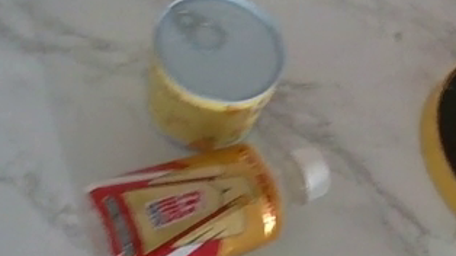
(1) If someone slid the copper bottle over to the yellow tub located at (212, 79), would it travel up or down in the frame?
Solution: up
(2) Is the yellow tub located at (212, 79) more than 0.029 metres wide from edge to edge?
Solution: yep
